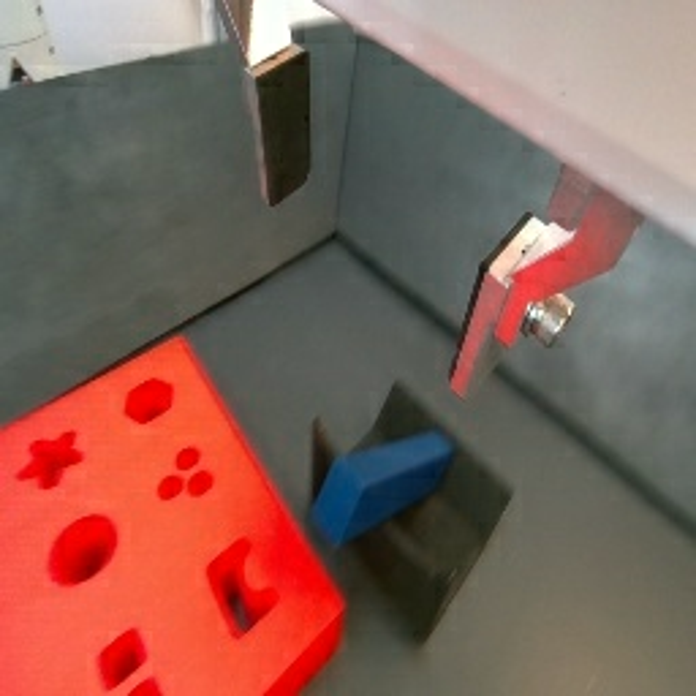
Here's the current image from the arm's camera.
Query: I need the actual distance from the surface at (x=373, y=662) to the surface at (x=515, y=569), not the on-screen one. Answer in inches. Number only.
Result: 5.0
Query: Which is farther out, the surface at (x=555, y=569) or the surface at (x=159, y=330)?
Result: surface at (x=159, y=330)
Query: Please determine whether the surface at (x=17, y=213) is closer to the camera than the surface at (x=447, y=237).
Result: Yep
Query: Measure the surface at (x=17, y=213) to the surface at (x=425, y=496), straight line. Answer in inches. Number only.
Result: 15.9
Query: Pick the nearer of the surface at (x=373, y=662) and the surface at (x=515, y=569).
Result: surface at (x=373, y=662)
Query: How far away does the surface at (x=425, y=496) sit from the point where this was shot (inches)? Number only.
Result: 14.0
